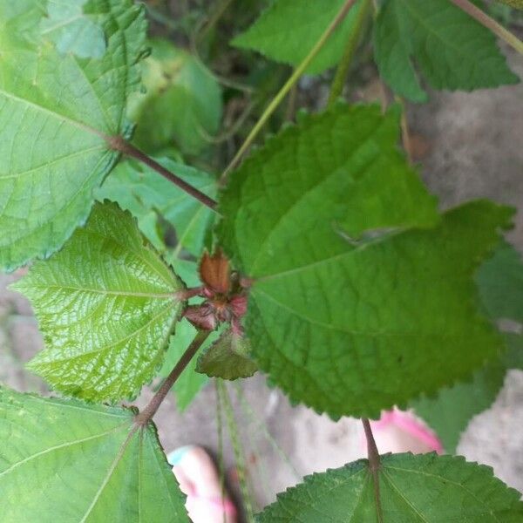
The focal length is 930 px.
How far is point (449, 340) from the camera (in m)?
0.355
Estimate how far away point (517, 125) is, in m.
0.758
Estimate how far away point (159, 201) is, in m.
0.608
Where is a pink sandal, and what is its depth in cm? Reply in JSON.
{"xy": [408, 430], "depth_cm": 87.5}
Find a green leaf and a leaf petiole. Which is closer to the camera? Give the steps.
Green leaf: at (356, 271), depth ≈ 36.5 cm
Leaf petiole: at (159, 169), depth ≈ 42.7 cm
Compare the depths: 36.5 < 42.7
Closer to the camera: green leaf
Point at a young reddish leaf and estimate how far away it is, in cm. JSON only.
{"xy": [215, 272], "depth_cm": 40.4}
